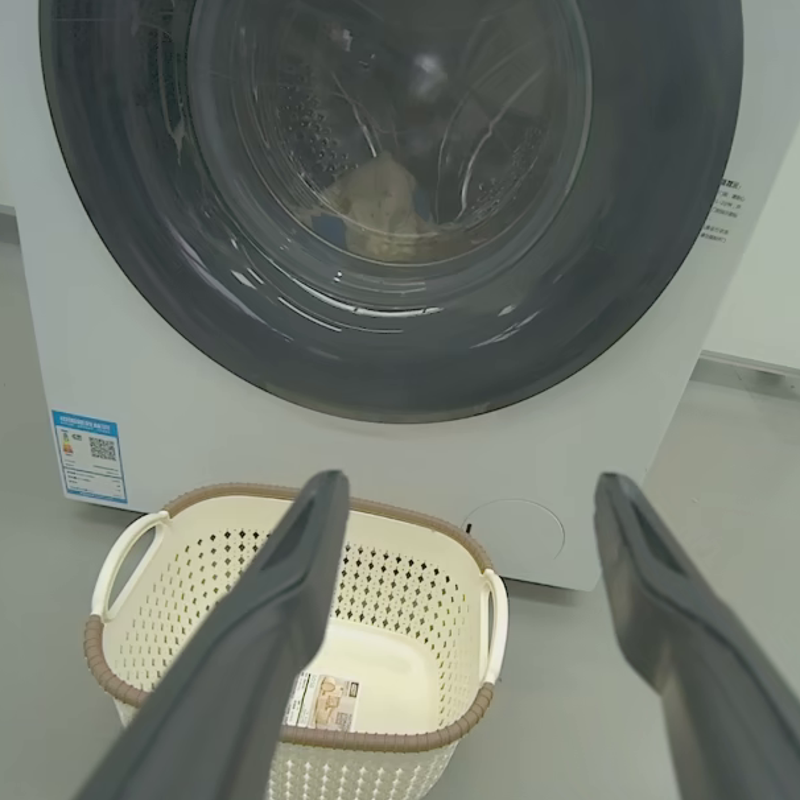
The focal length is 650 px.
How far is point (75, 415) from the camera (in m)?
0.623
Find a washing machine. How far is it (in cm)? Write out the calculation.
Pixel: (395, 152)
Endpoints: (24, 262), (734, 262)
Size in pixels = 734 - 24 = 710 px
Actual size ~ 59.1 cm
Depth = focal length * actual size / size in pixels = 650 * 59.1 / 710 = 54.1 cm
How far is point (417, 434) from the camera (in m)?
0.614
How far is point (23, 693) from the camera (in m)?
0.526
